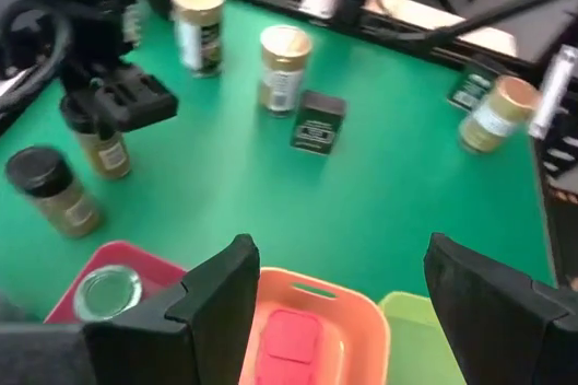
Would shifting the gripper slightly leftward, as seen by the camera, bring it nearer to the green-lidded jar seen at (109, 290)?
yes
If the image were displayed upside down on a monitor, which of the green-lidded jar seen at (109, 290) or the black-capped spice jar seen at (40, 176) would a viewer see further up the screen?
the green-lidded jar
In OpenGL-style texture coordinates with v = 0 at the bottom of the image, which has the smaller v, the black-capped spice jar seen at (40, 176) or the green-lidded jar seen at (109, 290)?
the green-lidded jar
To bring the black-capped spice jar seen at (40, 176) within the gripper's grasp, should the gripper travel toward the camera image's left side?
yes
